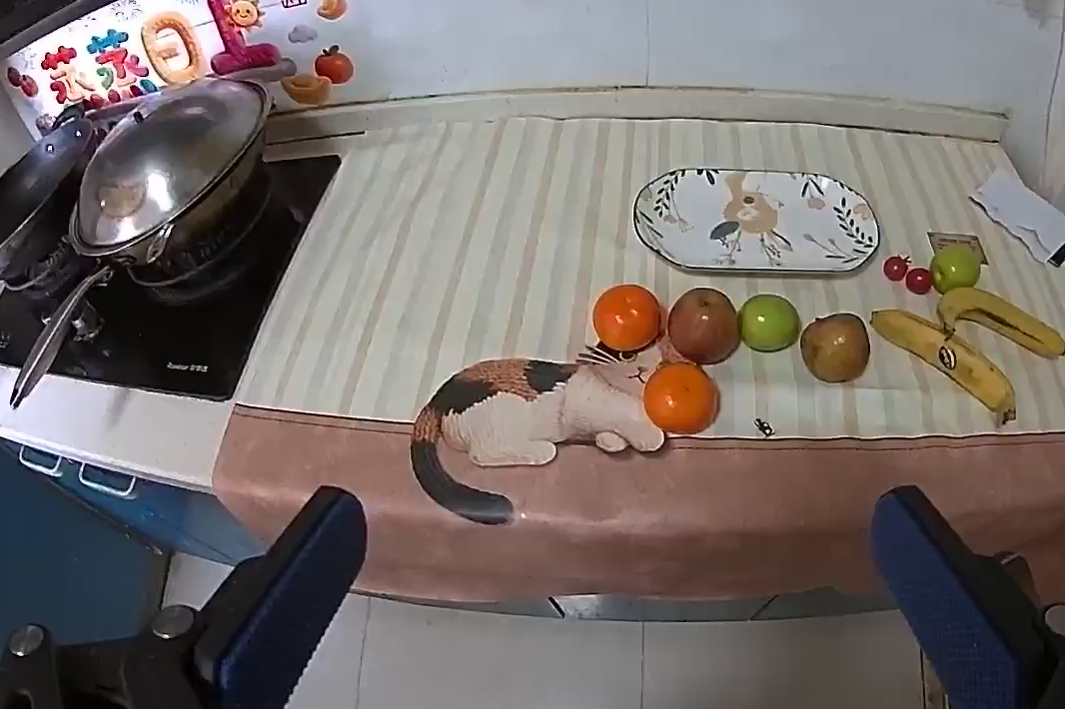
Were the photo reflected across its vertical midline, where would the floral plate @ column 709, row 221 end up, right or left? left
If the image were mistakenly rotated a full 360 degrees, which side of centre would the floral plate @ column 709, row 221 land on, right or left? right
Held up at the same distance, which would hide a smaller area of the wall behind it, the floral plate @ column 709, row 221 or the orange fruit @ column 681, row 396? the orange fruit
